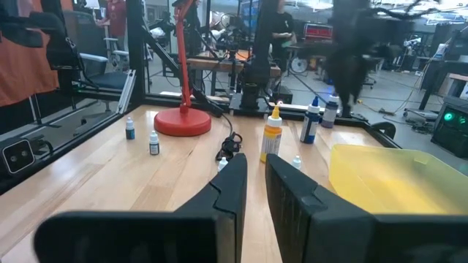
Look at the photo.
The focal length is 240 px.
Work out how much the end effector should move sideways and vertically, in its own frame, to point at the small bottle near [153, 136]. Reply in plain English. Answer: In the tool frame, pointing the fingers straight at the small bottle near [153, 136] calls for a shift of 17.8 centimeters left and 12.4 centimeters down.
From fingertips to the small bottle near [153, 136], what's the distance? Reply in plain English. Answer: The Euclidean distance from the gripper fingertips to the small bottle near [153, 136] is 42.1 centimeters.
